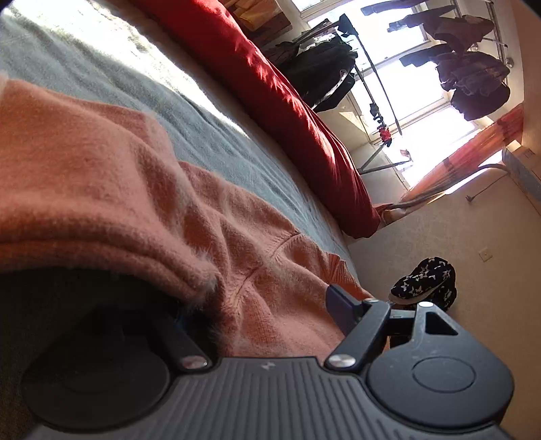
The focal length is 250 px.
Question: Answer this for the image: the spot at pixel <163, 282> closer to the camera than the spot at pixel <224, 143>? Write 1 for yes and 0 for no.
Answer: 1

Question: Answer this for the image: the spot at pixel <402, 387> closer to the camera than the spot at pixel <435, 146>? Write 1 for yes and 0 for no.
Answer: 1

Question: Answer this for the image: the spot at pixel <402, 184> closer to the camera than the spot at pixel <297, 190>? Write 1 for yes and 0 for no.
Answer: 0

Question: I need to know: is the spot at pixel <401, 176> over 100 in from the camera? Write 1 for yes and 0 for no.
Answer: 0

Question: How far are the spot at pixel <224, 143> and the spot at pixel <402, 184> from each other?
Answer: About 84.3 in.

